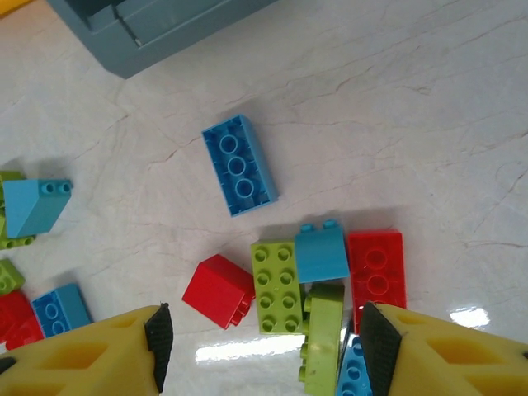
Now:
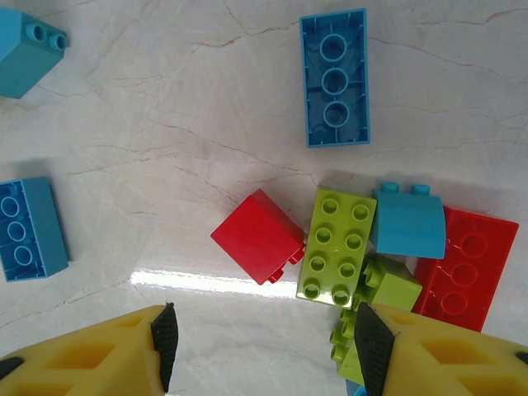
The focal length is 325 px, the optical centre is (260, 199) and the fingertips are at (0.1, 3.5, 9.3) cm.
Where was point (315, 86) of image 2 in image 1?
[225, 173]
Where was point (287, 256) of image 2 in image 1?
[237, 301]
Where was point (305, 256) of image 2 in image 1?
[257, 299]
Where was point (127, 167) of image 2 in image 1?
[125, 261]
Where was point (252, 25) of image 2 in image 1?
[182, 140]
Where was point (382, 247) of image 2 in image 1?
[303, 279]
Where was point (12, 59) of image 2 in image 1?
[37, 209]
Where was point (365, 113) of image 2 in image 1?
[263, 181]
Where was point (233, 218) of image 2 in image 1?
[193, 281]
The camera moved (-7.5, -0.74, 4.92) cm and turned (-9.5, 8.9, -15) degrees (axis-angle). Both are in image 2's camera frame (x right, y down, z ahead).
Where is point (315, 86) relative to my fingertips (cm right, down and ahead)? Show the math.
Same point in image 1: (225, 173)
Lens distortion: small
Corrected for the turn = (225, 173) rotated by (9.5, -8.9, 15) degrees = (187, 101)
Disparity in x = 187 − 315 = -128 px
Pixels from centre = 187 − 260 = -73 px
Depth = (focal length × move right − pixels from centre × move ahead) ÷ disparity = (325 × (-7.5) − (-73) × 4.92) ÷ (-128) = (-2437.5 − (-359.16)) ÷ (-128) = -2078.34 ÷ (-128) = 16.2 cm
Right of the camera = (x − centre x) × depth ÷ focal length = (315 − 260) × 16.2 ÷ 325 = 2.7 cm
Down from the camera = (y − centre y) × depth ÷ focal length = (86 − 199) × 16.2 ÷ 325 = -5.6 cm
Offset = (right, down, depth) − fingertips = (2.7, -5.6, 16.2) − (0.1, 3.5, 9.3) = (2.6, -9.1, 6.9) cm
Between the fingers? no
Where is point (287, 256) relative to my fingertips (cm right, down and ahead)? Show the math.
Same point in image 1: (237, 301)
Lens distortion: small
Corrected for the turn = (237, 301) rotated by (9.5, -8.9, 15) degrees = (169, 231)
Disparity in x = 169 − 287 = -118 px
Pixels from centre = 169 − 260 = -91 px
Depth = (focal length × move right − pixels from centre × move ahead) ÷ disparity = (325 × (-7.5) − (-91) × 4.92) ÷ (-118) = (-2437.5 − (-447.72)) ÷ (-118) = -1989.78 ÷ (-118) = 16.9 cm
Right of the camera = (x − centre x) × depth ÷ focal length = (287 − 260) × 16.9 ÷ 325 = 1.4 cm
Down from the camera = (y − centre y) × depth ÷ focal length = (256 − 199) × 16.9 ÷ 325 = 3.0 cm
Offset = (right, down, depth) − fingertips = (1.4, 3.0, 16.9) − (0.1, 3.5, 9.3) = (1.3, -0.5, 7.6) cm
Between the fingers? no
